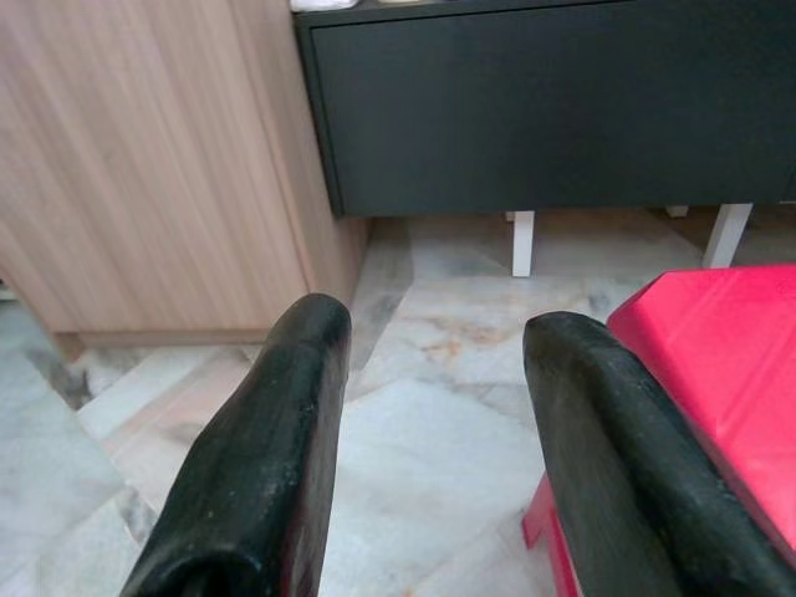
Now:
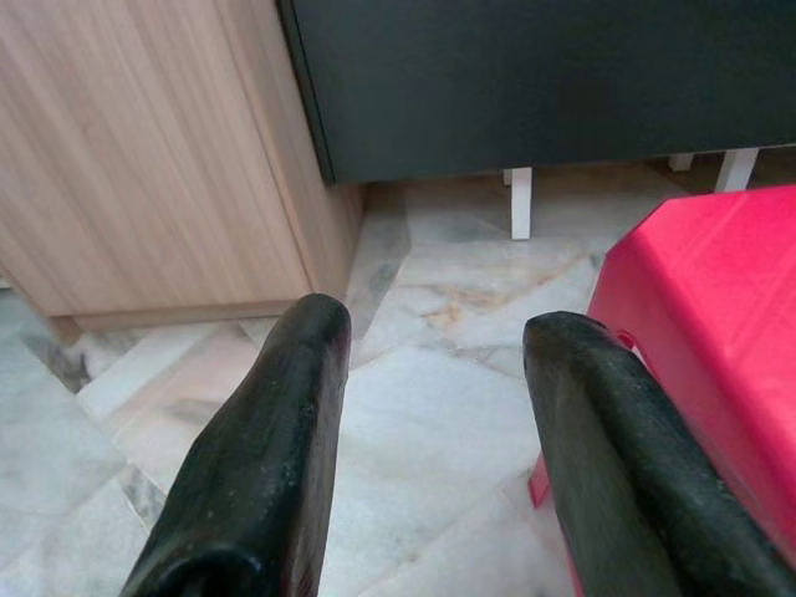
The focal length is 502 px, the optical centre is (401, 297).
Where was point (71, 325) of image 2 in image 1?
[75, 341]
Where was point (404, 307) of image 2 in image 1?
[405, 340]
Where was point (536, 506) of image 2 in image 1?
[529, 547]
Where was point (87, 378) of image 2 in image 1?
[88, 396]
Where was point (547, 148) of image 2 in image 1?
[551, 194]
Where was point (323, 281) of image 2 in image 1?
hidden
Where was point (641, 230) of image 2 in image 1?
[640, 302]
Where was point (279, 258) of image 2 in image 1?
[286, 288]
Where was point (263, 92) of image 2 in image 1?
[281, 132]
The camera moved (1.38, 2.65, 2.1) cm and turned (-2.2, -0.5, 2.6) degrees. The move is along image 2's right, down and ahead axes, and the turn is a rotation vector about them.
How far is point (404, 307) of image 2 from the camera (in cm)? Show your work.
In image 1: (405, 340)
Lens distortion: small
With the camera's turn undone = (405, 340) rotated by (2.2, 0.5, -2.6) degrees = (411, 320)
Disparity in y = 320 - 307 = 13 px
Pixels from centre = 320 - 297 = 23 px
Depth = (focal length × move down - pixels from centre × move ahead) / disparity = (502 × 2.65 - 23 × 2.1) / 13 = (1330.3 - 48.3) / 13 = 1282 / 13 = 98.6 cm
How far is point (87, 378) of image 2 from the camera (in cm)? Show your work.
In image 1: (88, 396)
Lens distortion: small
With the camera's turn undone = (88, 396) rotated by (2.2, 0.5, -2.6) degrees = (101, 389)
Disparity in x = 101 - 87 = 14 px
Pixels from centre = 101 - 401 = -300 px
Depth = (focal length × move right - pixels from centre × move ahead) / disparity = (502 × 1.38 - (-300) × 2.1) / 14 = (692.76 - (-630)) / 14 = 1322.76 / 14 = 94.5 cm
